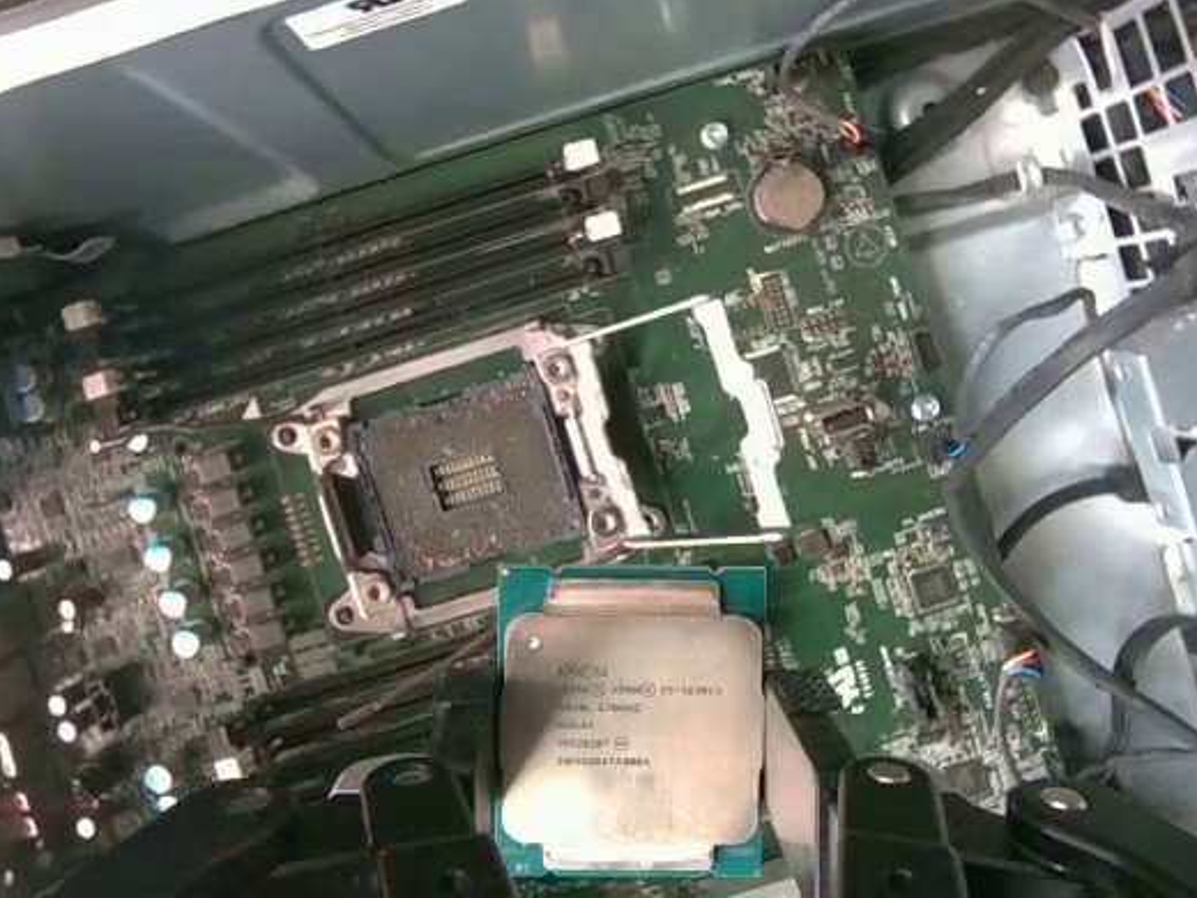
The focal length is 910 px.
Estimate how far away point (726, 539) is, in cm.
27.0
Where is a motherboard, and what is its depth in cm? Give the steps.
Position in the image: (249, 459)
Edge pixels: (25, 679), (950, 415)
Apparent size = sqrt((950 - 25)**2 + (679 - 415)**2) = 962 px
Physical size ~ 28.7 cm
Depth = focal length * physical size / apparent size = 910 * 28.7 / 962 = 27.1 cm
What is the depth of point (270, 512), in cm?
27.1
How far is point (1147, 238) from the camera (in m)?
0.258
